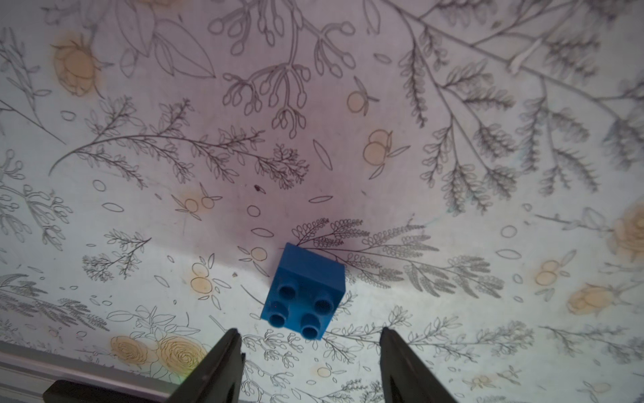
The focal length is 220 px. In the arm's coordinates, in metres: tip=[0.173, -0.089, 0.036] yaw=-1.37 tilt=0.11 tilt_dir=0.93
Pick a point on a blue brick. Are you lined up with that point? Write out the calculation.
Blue brick: pixel (307, 287)
Spot straight below the gripper: (314, 330)
Offset right in the picture ≈ -0.002 m
Offset up in the picture ≈ 0.018 m
Picture right, in the arm's axes = (cos(yaw), sin(yaw)) = (cos(-1.37), sin(-1.37)) = (0.199, -0.980)
Picture up, in the arm's axes = (-sin(yaw), cos(yaw)) = (0.980, 0.199)
Move = offset right · picture right + offset up · picture up = -0.002 · (0.199, -0.980) + 0.018 · (0.980, 0.199) = (0.017, 0.006) m
New position = tip + move = (0.173, -0.089) + (0.017, 0.006) = (0.190, -0.083) m
Distance to move = √(0.017² + 0.006²) = 0.018 m
Lined up (within 0.02 m)? 0.018 < 0.02, so yes
